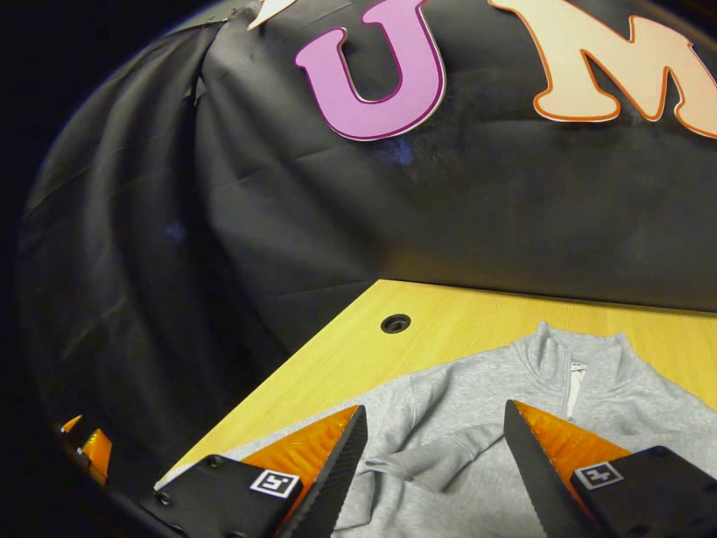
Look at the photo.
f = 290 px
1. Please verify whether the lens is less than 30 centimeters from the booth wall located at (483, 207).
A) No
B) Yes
A)
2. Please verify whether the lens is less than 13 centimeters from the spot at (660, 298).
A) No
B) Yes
A)
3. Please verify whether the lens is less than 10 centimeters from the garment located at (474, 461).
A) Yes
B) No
B)
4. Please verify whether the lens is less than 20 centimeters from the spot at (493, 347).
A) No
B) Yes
A)
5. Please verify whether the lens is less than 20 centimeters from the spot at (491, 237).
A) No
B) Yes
A)
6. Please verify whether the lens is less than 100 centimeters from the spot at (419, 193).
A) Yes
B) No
A)
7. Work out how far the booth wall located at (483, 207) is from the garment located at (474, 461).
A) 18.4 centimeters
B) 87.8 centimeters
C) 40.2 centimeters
C)
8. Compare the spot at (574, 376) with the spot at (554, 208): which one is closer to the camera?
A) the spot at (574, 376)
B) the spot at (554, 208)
A)
